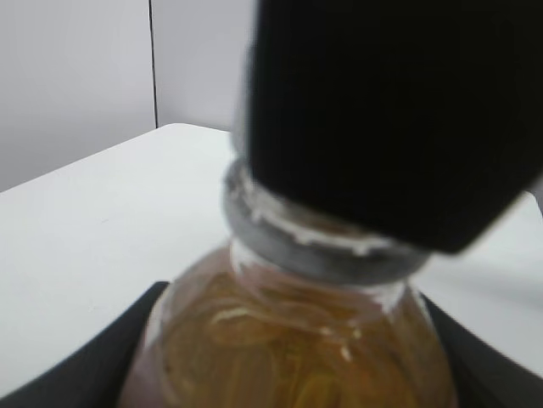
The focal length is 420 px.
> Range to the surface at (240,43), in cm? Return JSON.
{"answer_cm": 70.4}
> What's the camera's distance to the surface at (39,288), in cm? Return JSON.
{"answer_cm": 33.4}
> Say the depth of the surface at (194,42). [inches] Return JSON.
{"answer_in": 29.2}
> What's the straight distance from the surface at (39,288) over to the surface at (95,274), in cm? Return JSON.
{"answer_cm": 4.2}
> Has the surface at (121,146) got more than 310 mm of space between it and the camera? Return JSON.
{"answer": true}
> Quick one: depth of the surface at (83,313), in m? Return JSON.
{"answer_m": 0.313}
